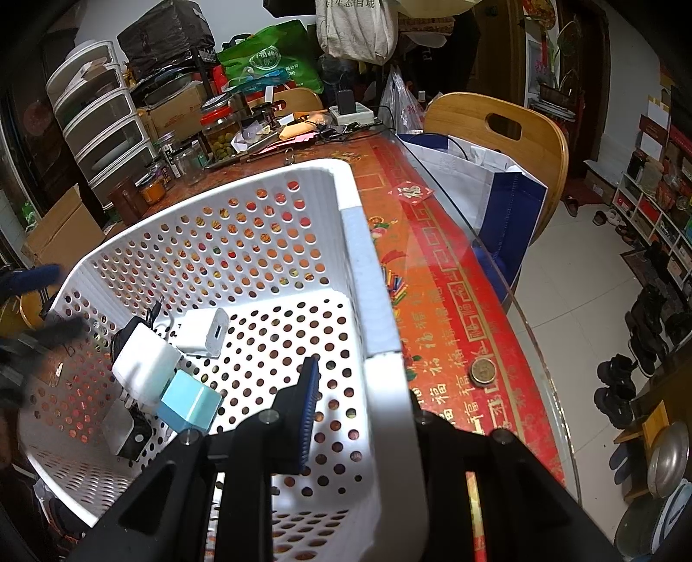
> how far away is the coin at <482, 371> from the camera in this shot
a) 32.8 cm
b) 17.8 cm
b
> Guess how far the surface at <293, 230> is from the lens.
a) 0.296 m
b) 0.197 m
b
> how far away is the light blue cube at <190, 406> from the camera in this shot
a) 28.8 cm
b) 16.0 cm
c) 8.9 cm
b
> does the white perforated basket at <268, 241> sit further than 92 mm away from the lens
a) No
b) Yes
b
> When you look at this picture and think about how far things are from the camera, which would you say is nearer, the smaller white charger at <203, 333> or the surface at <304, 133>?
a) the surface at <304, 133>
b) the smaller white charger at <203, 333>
b
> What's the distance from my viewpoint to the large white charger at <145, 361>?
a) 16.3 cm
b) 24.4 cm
a
